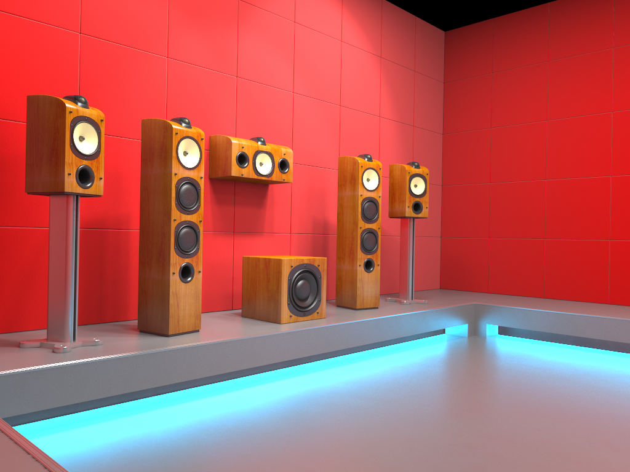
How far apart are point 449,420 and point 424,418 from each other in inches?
4.0

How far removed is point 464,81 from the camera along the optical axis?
5142mm

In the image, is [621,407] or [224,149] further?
[224,149]

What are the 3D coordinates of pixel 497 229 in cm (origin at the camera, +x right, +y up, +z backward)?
(164, 6, -489)

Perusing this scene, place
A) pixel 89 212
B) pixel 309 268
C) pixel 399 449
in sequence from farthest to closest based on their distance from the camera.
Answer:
pixel 309 268, pixel 89 212, pixel 399 449

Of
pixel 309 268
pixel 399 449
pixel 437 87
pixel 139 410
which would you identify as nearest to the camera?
pixel 399 449

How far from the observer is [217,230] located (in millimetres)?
3413

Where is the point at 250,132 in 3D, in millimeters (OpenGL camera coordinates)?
(-427, 682, -3589)

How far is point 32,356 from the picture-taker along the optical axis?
2.10 metres

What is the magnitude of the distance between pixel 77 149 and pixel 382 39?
3.11 meters

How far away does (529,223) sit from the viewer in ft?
15.4

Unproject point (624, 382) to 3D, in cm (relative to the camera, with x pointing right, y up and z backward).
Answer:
(162, -77, -285)

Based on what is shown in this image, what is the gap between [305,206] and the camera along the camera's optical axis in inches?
156

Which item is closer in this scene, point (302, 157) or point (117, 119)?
point (117, 119)

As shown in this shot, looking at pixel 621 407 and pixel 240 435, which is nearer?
pixel 240 435

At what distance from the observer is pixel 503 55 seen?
4.88 m

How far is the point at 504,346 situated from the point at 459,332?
0.43 meters

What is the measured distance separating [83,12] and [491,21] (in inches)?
143

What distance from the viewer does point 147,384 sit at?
7.29 ft

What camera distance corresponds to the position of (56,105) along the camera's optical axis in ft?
7.21

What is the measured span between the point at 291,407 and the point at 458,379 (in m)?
1.00

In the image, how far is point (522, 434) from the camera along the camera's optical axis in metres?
2.06

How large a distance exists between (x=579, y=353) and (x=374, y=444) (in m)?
2.23
